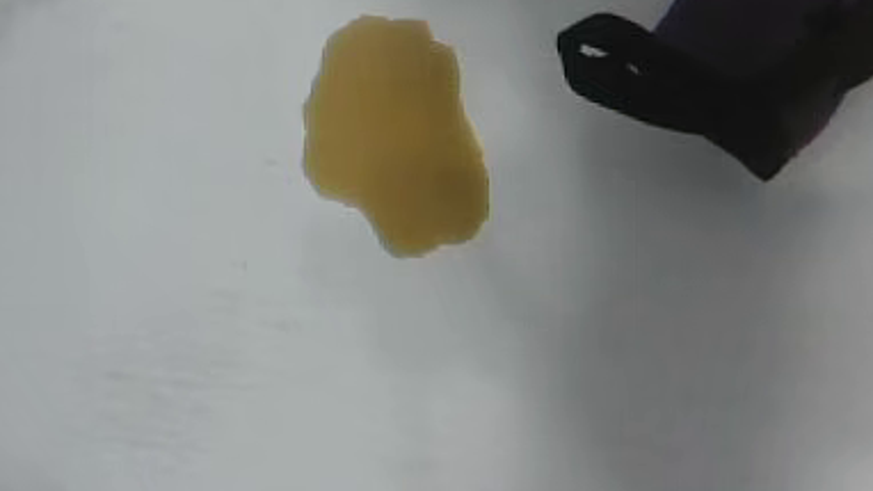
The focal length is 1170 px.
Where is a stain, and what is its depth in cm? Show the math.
Pixel: (394, 149)
Endpoints: (356, 21), (419, 255)
Apparent size = √((419 − 356)² + (255 − 21)²) = 242 px
Physical size ≈ 7.0 cm
Distance = focal length × physical size ÷ apparent size = 1170 × 7.0 ÷ 242 = 33.8 cm
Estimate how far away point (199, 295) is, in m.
0.395
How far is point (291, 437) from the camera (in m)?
0.381
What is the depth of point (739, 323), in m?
0.298
